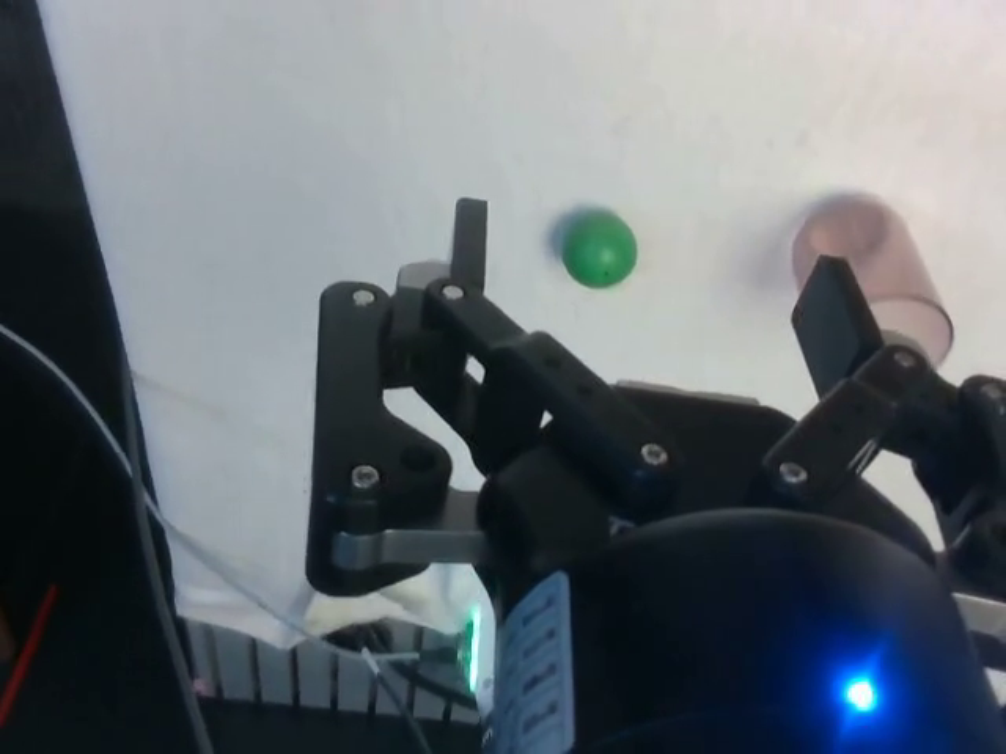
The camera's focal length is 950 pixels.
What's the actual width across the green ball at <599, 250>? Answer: Approximately 0.042 metres.
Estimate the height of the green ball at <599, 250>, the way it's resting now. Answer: Approximately 0.034 metres.
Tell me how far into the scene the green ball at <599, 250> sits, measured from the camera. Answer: Approximately 0.538 metres.
